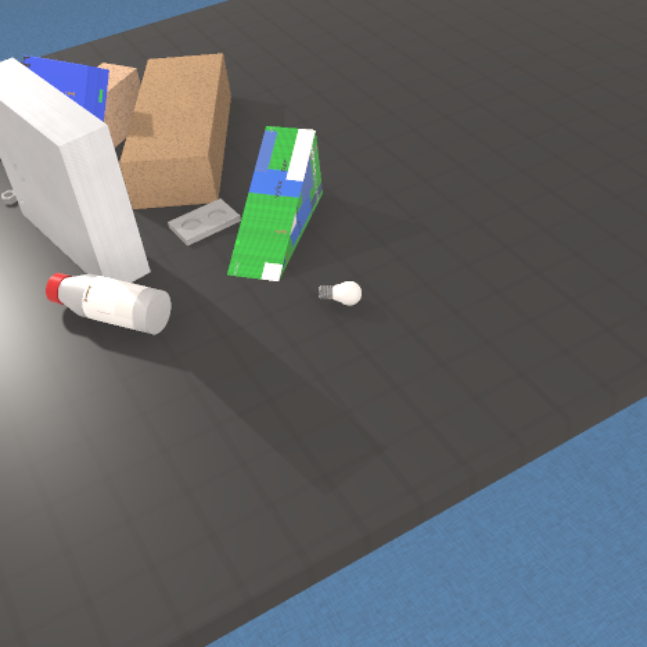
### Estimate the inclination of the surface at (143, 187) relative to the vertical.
0 deg.

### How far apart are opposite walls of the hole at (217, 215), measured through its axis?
2 centimetres.

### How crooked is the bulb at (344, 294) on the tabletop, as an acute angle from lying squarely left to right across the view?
10 deg.

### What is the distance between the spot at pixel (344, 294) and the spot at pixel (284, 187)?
16 centimetres.

